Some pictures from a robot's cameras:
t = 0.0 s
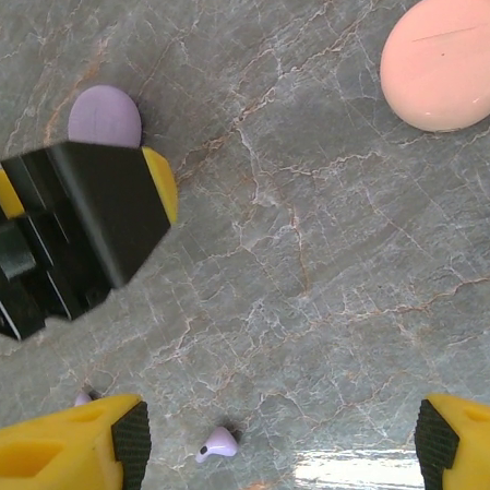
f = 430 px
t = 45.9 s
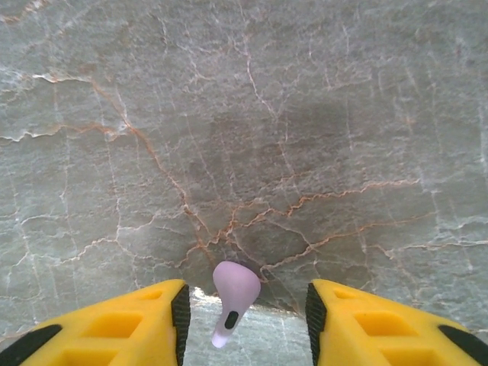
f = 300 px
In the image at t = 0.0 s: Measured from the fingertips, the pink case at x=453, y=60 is thirteen centimetres away.
